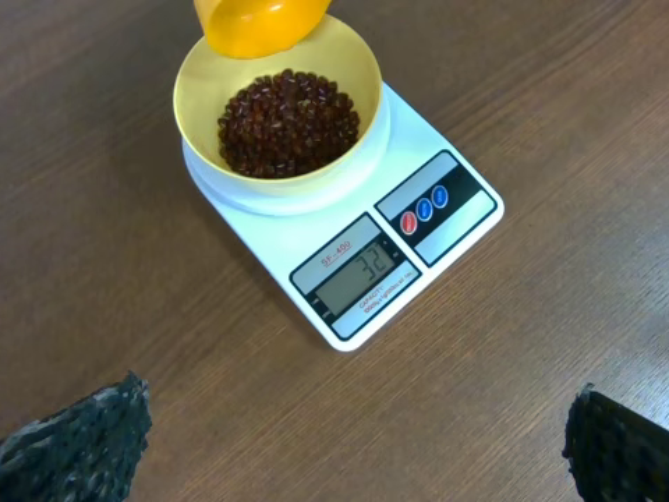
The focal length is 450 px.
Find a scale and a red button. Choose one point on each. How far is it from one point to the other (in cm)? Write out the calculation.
Scale: at (353, 255), depth ~ 29.4 cm
Red button: at (409, 218), depth ~ 30.3 cm
Difference across the image ~ 4.5 cm
Depth difference = 30.3 - 29.4 = 0.9 cm
Distance = sqrt(difference across the image**2 + depth difference**2) = sqrt(4.5**2 + 0.9**2) = 4.6 cm
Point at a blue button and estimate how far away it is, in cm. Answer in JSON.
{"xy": [439, 193], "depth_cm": 30.9}
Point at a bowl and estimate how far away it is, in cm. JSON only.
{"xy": [333, 55], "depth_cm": 29.0}
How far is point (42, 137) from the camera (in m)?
0.347
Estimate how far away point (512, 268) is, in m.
0.313
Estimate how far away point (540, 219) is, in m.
0.325
